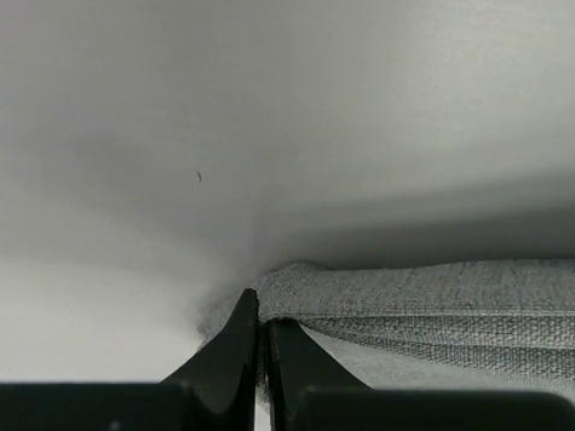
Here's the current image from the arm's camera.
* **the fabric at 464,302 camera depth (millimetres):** 112
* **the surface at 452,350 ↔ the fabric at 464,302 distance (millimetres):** 24
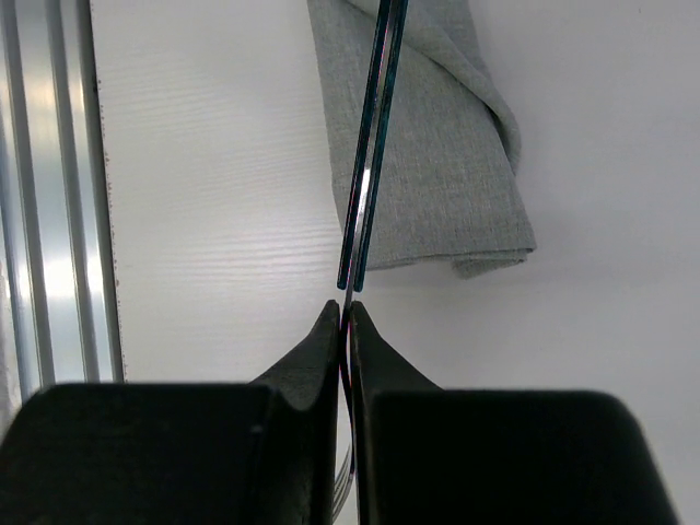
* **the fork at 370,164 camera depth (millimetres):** 127
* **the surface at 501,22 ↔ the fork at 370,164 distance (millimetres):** 214
